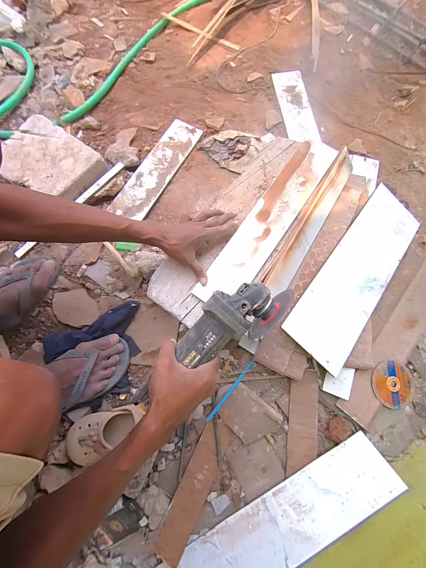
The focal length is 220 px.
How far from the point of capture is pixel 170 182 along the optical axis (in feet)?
2.103

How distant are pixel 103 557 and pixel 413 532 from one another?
53.5 cm

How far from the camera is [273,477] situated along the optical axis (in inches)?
18.61

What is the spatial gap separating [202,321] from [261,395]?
0.301m

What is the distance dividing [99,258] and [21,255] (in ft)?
0.636

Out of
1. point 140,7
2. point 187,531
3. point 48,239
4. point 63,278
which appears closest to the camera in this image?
point 48,239

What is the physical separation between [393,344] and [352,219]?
1.024ft

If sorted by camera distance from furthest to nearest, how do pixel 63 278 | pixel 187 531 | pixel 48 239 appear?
1. pixel 63 278
2. pixel 187 531
3. pixel 48 239

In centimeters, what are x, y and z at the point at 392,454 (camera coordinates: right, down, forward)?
(37.5, 35.5, 46.3)

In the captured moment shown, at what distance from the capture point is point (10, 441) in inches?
5.64

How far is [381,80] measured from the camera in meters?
0.715

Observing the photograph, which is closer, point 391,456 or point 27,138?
point 391,456

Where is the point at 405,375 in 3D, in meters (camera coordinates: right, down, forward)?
(0.439, 0.207, 0.501)

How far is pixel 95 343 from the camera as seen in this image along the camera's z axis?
0.495m

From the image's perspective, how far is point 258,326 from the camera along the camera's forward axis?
1.160 feet

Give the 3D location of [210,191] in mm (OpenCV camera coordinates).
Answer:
(-8, -269, 643)

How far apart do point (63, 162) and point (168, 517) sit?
0.831 meters

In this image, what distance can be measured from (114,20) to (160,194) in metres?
0.780

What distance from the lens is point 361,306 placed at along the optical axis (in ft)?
1.644

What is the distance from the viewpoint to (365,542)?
35.4 centimetres

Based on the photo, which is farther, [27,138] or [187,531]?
[27,138]

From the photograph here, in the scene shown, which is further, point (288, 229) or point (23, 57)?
point (23, 57)

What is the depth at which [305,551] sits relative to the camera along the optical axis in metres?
0.383
